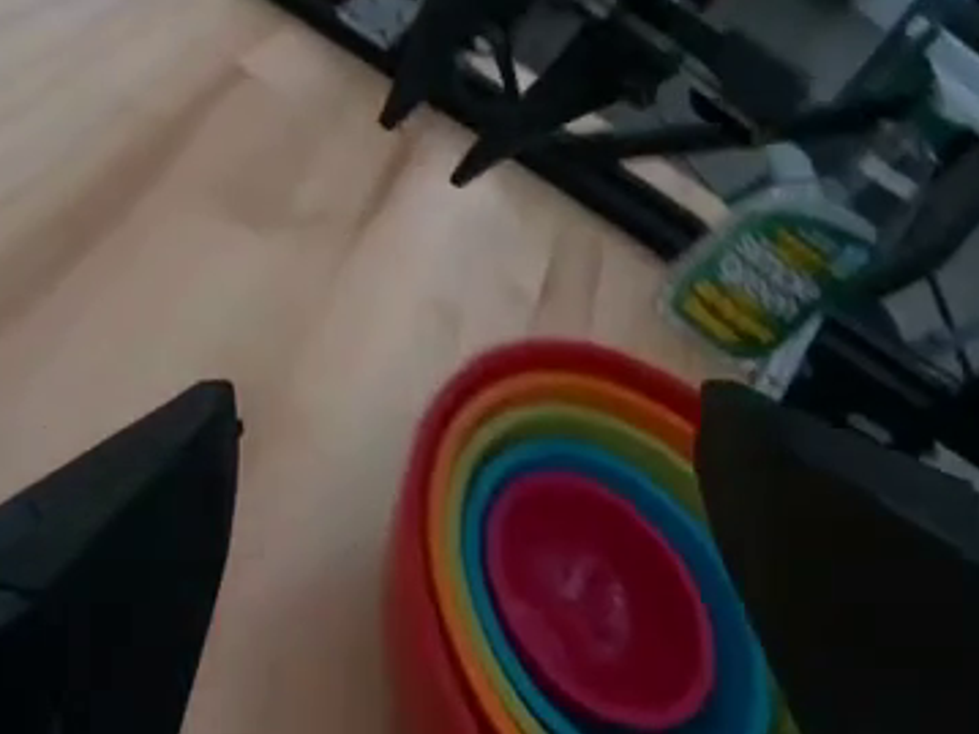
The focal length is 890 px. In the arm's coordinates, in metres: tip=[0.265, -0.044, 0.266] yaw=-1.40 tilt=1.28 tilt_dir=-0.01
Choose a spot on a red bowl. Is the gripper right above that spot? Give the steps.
Red bowl: at (598, 604)
Spot straight below the gripper: below the image
Offset right in the image ≈ 0.218 m
Offset up in the image ≈ 0.147 m
Image right, in the arm's axes = (cos(yaw), sin(yaw)) = (cos(-1.40), sin(-1.40)) = (0.170, -0.985)
Image up, in the arm's axes = (-sin(yaw), cos(yaw)) = (0.985, 0.170)
Move = offset right · image right + offset up · image up = 0.218 · (0.170, -0.985) + 0.147 · (0.985, 0.170) = (0.182, -0.190) m
Goal = tip + move = (0.265, -0.044) + (0.182, -0.190) = (0.447, -0.234) m
Distance to move = √(0.182² + (-0.190)²) = 0.263 m
Lined up (within 0.02 m)? 0.263 ≥ 0.02, so no
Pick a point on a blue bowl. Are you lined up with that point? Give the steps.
Blue bowl: at (568, 457)
Spot straight below the gripper: below the image
Offset right in the image ≈ 0.188 m
Offset up in the image ≈ 0.200 m
Image right, in the arm's axes = (cos(yaw), sin(yaw)) = (cos(-1.40), sin(-1.40)) = (0.170, -0.985)
Image up, in the arm's axes = (-sin(yaw), cos(yaw)) = (0.985, 0.170)
Move = offset right · image right + offset up · image up = 0.188 · (0.170, -0.985) + 0.200 · (0.985, 0.170) = (0.229, -0.151) m
Goal = tip + move = (0.265, -0.044) + (0.229, -0.151) = (0.494, -0.195) m
Distance to move = √(0.229² + (-0.151)²) = 0.274 m
Lined up (within 0.02 m)? 0.274 ≥ 0.02, so no
